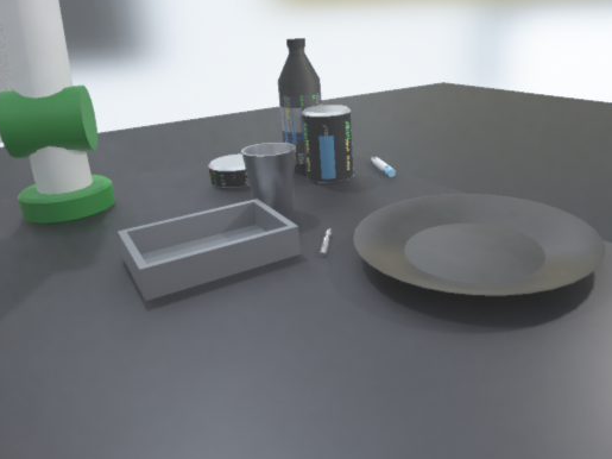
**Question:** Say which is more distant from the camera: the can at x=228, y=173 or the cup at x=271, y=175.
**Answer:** The can is the more distant one.

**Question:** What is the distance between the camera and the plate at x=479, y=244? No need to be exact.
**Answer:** It's roughly 22 inches from the lens.

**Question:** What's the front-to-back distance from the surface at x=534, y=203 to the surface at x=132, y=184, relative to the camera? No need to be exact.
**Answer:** Roughly 11 inches.

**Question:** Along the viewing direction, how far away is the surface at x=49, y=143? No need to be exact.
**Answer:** Close to 28 inches.

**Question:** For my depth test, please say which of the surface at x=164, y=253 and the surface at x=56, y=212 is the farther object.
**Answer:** That would be the surface at x=56, y=212.

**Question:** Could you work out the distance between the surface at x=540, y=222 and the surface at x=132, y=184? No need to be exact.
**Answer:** It's about 24 inches.

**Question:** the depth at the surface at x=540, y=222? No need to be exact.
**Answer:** About 23 inches.

